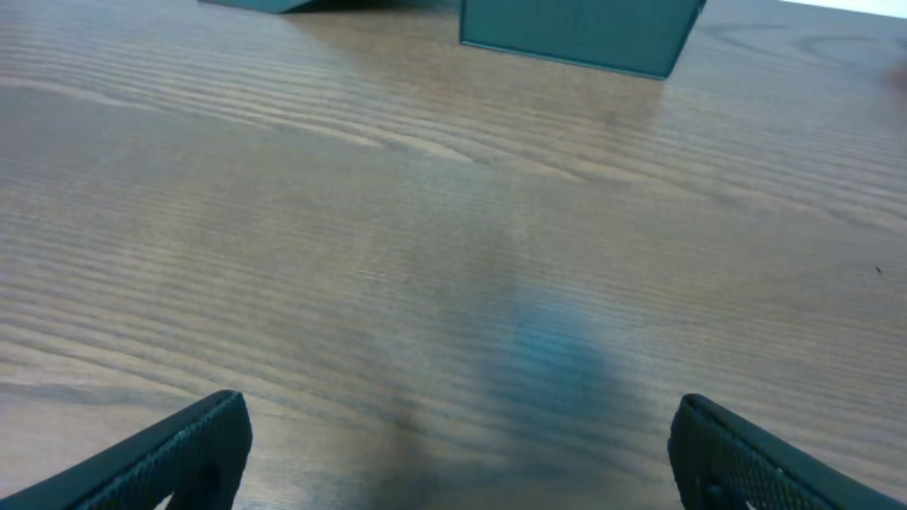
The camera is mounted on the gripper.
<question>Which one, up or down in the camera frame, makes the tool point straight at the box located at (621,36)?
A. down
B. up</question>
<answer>B</answer>
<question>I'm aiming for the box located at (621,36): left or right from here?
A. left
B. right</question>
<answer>B</answer>
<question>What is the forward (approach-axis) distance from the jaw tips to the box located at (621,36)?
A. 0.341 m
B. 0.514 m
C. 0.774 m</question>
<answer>A</answer>
